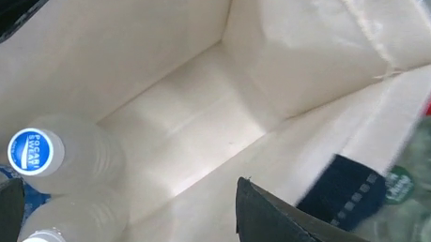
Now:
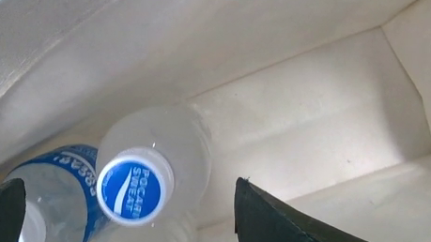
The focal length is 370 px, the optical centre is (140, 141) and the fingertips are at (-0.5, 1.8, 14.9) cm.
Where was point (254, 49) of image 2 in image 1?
[133, 71]
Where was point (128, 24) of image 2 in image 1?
[12, 47]
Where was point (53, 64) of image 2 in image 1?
out of view
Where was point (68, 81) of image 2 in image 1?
out of view
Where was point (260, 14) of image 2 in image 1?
[118, 41]
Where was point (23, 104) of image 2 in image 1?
out of view
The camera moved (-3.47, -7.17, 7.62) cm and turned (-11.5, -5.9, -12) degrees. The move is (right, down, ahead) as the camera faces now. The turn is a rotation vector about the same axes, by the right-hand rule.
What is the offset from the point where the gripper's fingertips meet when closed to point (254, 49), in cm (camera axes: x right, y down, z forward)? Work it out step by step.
Same point in image 1: (133, 71)
Lens distortion: small
With the camera's turn undone = (133, 71) rotated by (11.5, 5.9, 12) degrees = (196, -6)
Shift in x = 196 − 254 = -58 px
Pixels from centre = 196 − 140 = 56 px
Depth = (focal length × move right − pixels from centre × move ahead) ÷ shift = (370 × (-3.47) − 56 × 7.62) ÷ (-58) = (-1283.9 − 426.72) ÷ (-58) = -1710.62 ÷ (-58) = 29.5 cm
Right of the camera = (x − centre x) × depth ÷ focal length = (254 − 140) × 29.5 ÷ 370 = 9.1 cm
Down from the camera = (y − centre y) × depth ÷ focal length = (49 − 141) × 29.5 ÷ 370 = -7.3 cm
From the fingertips = (right, down, depth) − fingertips = (9.1, -7.3, 29.5) − (-0.5, 1.8, 14.9) = (9.6, -9.1, 14.6) cm
Between the fingers? no
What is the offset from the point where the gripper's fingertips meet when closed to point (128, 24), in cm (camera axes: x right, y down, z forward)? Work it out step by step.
Same point in image 1: (12, 47)
Lens distortion: small
With the camera's turn undone = (12, 47) rotated by (11.5, 5.9, 12) degrees = (76, -56)
Shift in y = -56 − 24 = -80 px
Pixels from centre = -56 − 141 = -197 px
Depth = (focal length × move down − pixels from centre × move ahead) ÷ shift = (370 × (-7.17) − (-197) × 7.62) ÷ (-80) = (-2652.9 − (-1501.14)) ÷ (-80) = -1151.76 ÷ (-80) = 14.4 cm
Right of the camera = (x − centre x) × depth ÷ focal length = (128 − 140) × 14.4 ÷ 370 = -0.5 cm
Down from the camera = (y − centre y) × depth ÷ focal length = (24 − 141) × 14.4 ÷ 370 = -4.6 cm
From the fingertips = (right, down, depth) − fingertips = (-0.5, -4.6, 14.4) − (-0.5, 1.8, 14.9) = (0.0, -6.4, -0.5) cm
Between the fingers? no
